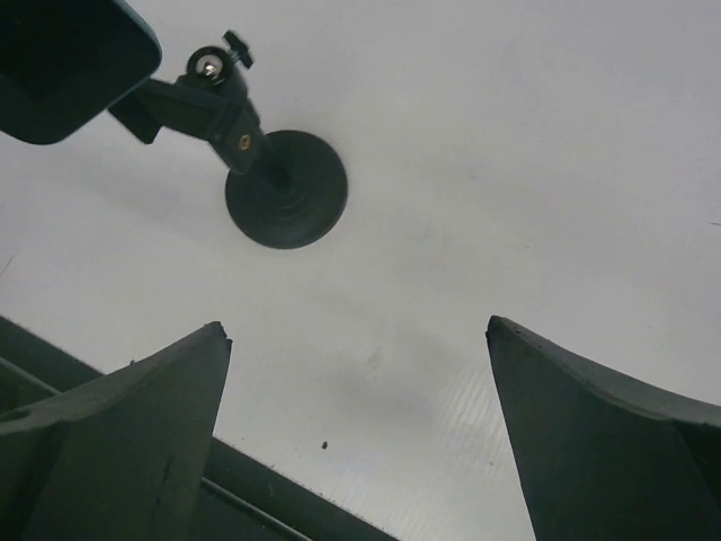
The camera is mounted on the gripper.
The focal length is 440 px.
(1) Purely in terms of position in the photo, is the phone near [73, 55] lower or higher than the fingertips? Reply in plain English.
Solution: In the photo, the phone near [73, 55] appears higher than the fingertips.
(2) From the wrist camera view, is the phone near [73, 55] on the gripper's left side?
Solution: Yep.
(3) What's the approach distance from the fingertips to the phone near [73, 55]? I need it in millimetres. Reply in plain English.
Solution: Projected onto the approach axis, the distance from the fingertips to the phone near [73, 55] comes to 91 millimetres.
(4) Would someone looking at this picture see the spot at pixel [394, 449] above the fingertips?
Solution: Nope.
